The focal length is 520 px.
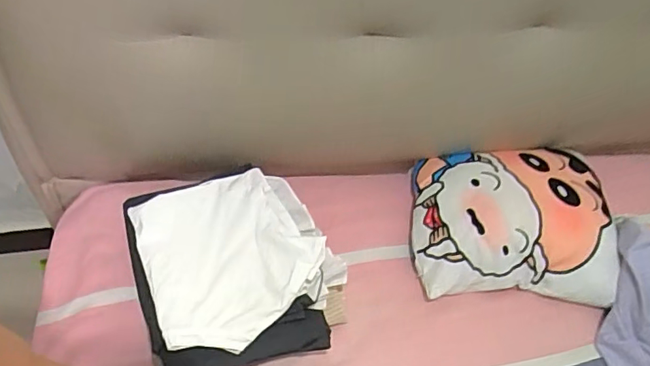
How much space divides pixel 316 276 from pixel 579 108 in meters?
0.67

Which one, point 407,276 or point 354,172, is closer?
point 407,276

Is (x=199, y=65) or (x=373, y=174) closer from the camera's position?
(x=199, y=65)

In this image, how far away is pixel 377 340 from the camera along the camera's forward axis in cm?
85.2

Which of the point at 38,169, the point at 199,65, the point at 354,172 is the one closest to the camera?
the point at 199,65

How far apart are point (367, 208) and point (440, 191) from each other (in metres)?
0.15

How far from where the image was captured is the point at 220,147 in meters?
0.99

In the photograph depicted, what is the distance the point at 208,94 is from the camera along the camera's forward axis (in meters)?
0.90

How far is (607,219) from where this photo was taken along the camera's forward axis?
951 mm

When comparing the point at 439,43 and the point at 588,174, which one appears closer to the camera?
the point at 439,43

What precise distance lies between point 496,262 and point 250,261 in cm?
43.2

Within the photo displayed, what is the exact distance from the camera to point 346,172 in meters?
1.12

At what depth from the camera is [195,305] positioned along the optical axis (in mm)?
716

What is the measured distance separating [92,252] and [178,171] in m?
0.21

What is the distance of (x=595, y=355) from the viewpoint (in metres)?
0.87

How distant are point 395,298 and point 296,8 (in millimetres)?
505

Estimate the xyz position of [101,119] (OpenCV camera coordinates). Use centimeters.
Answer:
(-39.5, -11.2, 92.2)

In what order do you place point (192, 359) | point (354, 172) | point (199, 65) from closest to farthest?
point (192, 359), point (199, 65), point (354, 172)

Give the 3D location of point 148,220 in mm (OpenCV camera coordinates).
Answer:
(-268, 57, 791)

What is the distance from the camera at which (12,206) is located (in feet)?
4.17

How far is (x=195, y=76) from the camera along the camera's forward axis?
862 mm

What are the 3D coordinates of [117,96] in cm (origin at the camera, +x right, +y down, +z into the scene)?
(-35.6, -14.9, 89.6)

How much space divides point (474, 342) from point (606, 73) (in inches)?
22.34
